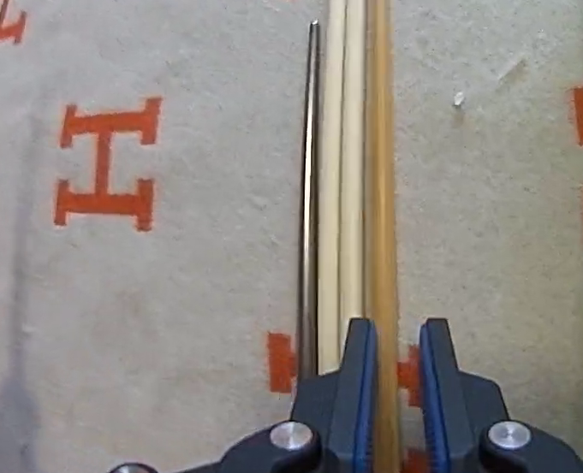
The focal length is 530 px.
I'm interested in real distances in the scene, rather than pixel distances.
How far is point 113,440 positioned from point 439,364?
0.12m

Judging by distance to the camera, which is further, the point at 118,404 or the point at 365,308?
the point at 118,404

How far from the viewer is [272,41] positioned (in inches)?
6.25

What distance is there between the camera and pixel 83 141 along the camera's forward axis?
0.18 metres

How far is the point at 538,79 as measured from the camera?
0.13 m

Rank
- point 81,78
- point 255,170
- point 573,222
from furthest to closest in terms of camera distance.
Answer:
point 81,78, point 255,170, point 573,222

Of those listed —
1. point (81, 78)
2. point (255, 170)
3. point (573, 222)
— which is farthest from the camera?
point (81, 78)

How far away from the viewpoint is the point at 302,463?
0.261 feet

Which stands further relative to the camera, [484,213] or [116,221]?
[116,221]

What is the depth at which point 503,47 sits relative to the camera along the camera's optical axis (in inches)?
5.24

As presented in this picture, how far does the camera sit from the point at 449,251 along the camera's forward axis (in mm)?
133

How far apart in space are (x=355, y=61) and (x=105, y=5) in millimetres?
113

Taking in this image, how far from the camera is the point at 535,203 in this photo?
0.414 ft

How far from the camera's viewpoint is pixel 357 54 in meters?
0.14

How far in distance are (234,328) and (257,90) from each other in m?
0.07

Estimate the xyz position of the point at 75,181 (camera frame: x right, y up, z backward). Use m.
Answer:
(-0.080, 0.018, -0.180)

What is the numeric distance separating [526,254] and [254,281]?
76mm

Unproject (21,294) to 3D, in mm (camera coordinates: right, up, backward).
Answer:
(-106, -24, -185)

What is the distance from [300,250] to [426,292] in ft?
0.12

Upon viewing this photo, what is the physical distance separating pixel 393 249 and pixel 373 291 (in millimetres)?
12

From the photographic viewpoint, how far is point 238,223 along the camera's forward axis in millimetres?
155

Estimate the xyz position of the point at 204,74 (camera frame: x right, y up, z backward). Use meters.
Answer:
(-0.030, 0.052, -0.166)
